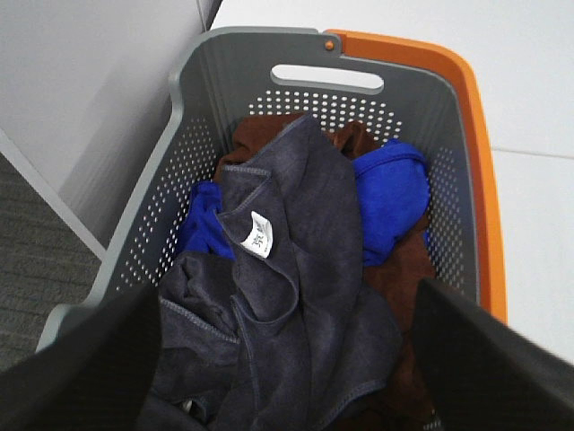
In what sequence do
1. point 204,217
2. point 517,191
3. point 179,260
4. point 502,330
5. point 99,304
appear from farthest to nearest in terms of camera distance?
point 517,191 → point 204,217 → point 179,260 → point 99,304 → point 502,330

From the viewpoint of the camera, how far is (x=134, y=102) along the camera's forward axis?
58.1cm

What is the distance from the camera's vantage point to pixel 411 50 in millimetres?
411

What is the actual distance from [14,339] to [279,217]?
1045mm

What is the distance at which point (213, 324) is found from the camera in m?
0.381

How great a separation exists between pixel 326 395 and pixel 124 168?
406 millimetres

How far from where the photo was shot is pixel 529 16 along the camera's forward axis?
2.401 ft

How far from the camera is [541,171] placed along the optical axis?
56.4cm

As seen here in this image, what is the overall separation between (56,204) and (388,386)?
1.316 ft

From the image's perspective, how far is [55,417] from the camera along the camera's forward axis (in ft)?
0.220

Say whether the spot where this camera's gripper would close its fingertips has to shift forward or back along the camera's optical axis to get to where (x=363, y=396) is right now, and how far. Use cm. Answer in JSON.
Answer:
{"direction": "forward", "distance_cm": 19.6}

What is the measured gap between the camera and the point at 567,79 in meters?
0.651

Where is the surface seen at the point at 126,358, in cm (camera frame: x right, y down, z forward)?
(-3.4, 3.5, 9.7)

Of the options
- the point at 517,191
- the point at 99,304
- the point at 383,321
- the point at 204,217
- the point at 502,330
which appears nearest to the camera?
the point at 502,330

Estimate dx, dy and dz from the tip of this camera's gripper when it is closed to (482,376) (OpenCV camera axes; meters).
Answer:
(0.038, 0.003, -0.035)

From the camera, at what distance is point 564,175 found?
56.0cm

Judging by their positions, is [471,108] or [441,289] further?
[471,108]

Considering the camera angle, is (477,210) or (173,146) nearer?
(477,210)

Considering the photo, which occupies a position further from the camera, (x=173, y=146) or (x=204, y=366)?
(x=173, y=146)

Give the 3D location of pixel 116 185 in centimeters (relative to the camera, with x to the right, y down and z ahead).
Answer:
(-22.3, -1.3, 58.4)

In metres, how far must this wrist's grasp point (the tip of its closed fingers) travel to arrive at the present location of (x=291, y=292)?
0.237

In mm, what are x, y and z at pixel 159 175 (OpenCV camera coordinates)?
(-111, -18, 391)

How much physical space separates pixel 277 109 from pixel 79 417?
44.8cm

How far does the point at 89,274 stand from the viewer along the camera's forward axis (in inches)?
48.02

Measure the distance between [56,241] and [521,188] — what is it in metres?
1.207

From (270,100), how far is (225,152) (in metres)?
0.086

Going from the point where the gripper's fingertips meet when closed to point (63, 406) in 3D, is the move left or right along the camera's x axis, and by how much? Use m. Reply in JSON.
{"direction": "left", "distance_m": 0.035}
